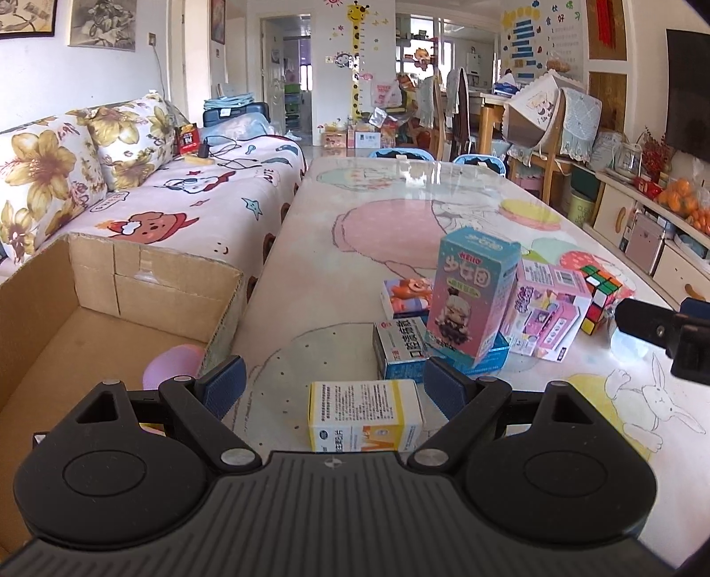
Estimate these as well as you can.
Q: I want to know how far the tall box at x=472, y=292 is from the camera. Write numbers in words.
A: nineteen centimetres
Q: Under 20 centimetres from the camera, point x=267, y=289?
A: no
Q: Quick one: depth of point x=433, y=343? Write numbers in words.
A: twenty-two centimetres
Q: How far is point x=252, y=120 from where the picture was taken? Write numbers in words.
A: one hundred fifty centimetres
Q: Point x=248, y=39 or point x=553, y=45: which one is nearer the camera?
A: point x=553, y=45
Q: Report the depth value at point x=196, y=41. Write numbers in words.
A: one hundred ninety-two centimetres
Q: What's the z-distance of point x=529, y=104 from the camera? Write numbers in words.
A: one hundred thirty-eight centimetres
